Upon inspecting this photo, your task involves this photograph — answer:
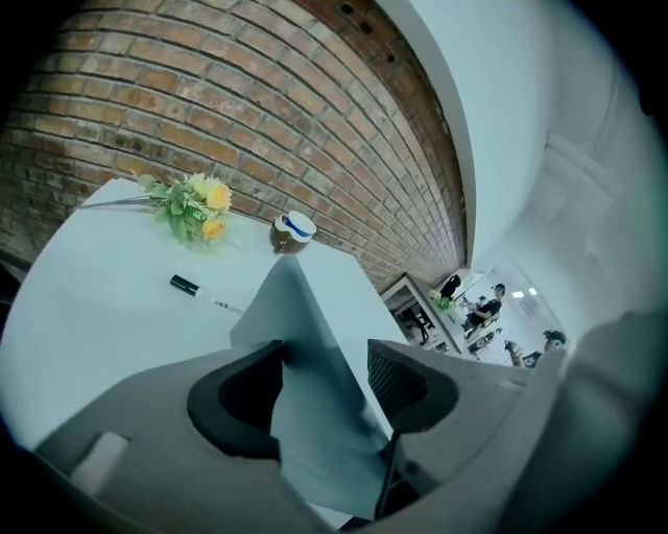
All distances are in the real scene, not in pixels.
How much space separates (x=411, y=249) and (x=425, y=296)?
0.43 m

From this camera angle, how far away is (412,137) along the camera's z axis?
1.510 feet

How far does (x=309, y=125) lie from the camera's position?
0.35 metres

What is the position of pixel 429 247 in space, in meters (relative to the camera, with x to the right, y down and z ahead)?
(0.829, -0.139, 1.183)

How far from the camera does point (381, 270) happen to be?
1.13 metres

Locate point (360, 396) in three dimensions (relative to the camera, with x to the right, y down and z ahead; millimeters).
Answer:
(15, 65, 63)

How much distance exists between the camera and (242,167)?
36.8 cm

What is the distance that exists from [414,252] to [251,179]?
3.837ft

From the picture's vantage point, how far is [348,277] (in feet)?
1.65

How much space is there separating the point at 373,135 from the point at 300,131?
0.791ft

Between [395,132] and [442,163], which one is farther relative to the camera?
[442,163]

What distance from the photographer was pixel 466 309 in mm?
2688

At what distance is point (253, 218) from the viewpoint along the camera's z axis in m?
0.49

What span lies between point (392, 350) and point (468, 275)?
3173 mm

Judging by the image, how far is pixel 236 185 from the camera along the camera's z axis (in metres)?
0.40

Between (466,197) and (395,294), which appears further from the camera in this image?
(395,294)

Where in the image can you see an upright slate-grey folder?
(300, 305)

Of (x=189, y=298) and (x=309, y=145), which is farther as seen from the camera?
(x=309, y=145)
